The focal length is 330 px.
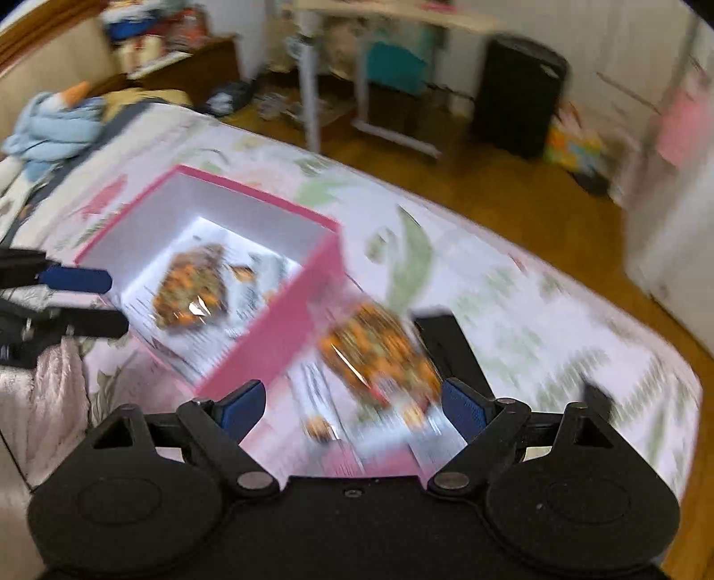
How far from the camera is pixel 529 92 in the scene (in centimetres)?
97.7

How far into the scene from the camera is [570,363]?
33.6 centimetres

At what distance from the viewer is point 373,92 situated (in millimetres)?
1251

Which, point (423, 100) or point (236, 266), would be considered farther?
point (423, 100)

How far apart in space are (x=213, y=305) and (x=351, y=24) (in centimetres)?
140.4

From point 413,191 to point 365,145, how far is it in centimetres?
33.1

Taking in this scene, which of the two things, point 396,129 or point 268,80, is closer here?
point 396,129

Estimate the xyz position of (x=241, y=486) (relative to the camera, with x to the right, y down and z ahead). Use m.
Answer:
(-0.021, 0.033, 0.053)

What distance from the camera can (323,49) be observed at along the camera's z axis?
1229 mm

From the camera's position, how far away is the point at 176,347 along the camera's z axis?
0.36 meters

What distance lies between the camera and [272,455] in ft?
1.00

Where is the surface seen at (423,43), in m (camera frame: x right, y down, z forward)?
(0.309, -1.150, 1.069)

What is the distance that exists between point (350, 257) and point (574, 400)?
1.083 ft

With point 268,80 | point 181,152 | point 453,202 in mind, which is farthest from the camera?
point 268,80

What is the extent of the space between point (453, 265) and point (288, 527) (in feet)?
1.34

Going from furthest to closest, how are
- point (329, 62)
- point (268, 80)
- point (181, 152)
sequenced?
1. point (268, 80)
2. point (329, 62)
3. point (181, 152)

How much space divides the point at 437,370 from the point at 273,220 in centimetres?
24.8

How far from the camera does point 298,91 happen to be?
148.9 centimetres

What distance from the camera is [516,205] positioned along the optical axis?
1.11m

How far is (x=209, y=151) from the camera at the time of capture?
0.59 metres

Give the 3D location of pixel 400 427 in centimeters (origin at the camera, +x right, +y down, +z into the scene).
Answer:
(4.1, 9.9, 26.9)

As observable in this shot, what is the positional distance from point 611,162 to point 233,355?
1.76 metres

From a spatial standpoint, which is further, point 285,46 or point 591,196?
point 285,46
